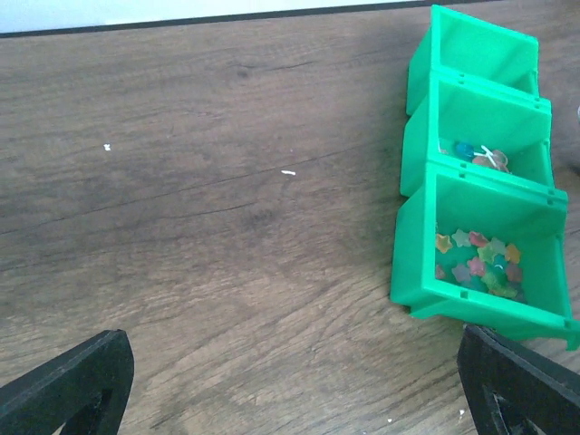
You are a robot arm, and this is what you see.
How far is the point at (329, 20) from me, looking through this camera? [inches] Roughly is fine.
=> 20 in
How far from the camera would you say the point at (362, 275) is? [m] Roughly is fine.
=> 0.34 m
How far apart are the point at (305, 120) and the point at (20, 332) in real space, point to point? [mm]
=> 335 mm
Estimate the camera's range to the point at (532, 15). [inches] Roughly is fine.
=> 24 in
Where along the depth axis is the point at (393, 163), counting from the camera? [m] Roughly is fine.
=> 0.41 m
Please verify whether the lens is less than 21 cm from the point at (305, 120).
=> nope
